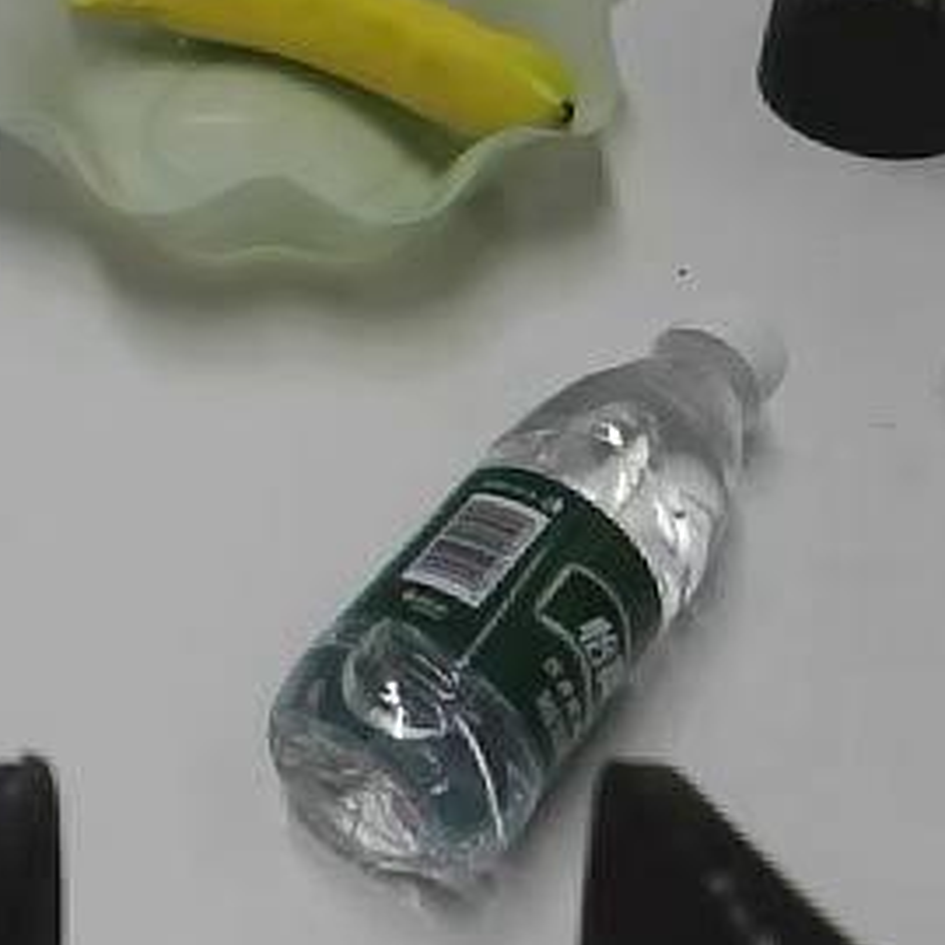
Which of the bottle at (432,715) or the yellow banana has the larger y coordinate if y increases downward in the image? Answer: the bottle
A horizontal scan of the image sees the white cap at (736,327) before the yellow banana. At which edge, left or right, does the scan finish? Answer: left
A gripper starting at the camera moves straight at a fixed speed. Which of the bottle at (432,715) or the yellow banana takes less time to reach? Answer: the bottle
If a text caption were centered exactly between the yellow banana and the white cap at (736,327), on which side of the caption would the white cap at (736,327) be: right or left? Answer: right
